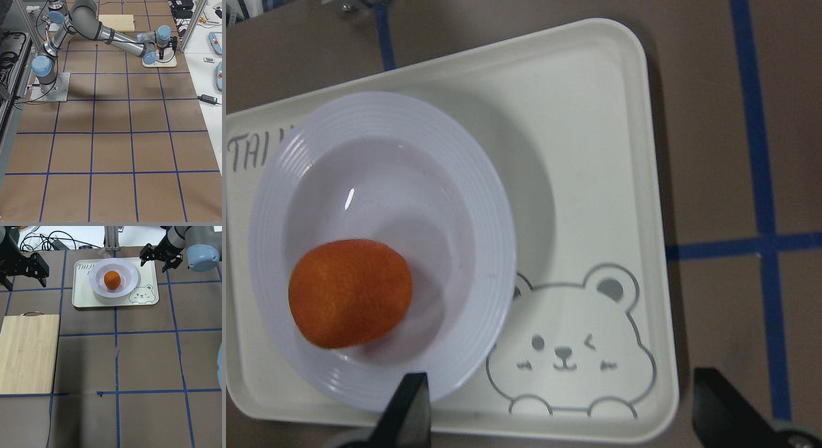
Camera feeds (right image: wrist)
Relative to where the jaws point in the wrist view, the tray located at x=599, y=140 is 10 cm up.
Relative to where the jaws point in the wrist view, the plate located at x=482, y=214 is 5 cm up.
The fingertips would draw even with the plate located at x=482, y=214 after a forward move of 13 cm.
